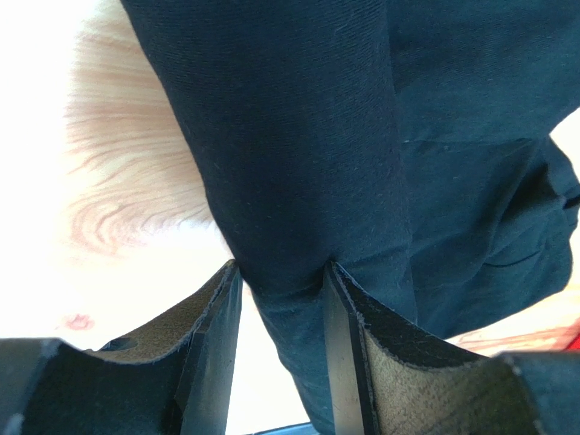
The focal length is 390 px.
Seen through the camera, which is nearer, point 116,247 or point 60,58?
point 60,58

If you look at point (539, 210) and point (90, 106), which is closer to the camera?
point (90, 106)

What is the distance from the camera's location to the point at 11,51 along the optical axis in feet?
0.354

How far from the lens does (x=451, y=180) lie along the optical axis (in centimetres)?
19.7

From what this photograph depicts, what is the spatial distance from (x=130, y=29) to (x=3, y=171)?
0.061m

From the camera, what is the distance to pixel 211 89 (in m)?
0.114

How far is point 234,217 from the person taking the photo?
0.468 ft

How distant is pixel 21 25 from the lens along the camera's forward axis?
4.16 inches

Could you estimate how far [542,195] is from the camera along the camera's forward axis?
0.724 ft

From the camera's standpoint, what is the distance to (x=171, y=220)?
0.511 ft

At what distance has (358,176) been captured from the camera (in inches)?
5.68

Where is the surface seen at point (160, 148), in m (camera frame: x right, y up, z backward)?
(-0.046, 0.024, -0.139)

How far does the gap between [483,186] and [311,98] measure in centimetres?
13.1

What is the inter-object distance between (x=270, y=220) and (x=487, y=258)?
0.525 feet

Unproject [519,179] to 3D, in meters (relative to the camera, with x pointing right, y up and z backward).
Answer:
(0.124, 0.021, -0.213)

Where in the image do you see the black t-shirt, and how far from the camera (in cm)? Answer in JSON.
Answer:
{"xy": [319, 136], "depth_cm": 12.9}

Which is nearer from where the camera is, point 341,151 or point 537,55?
point 341,151
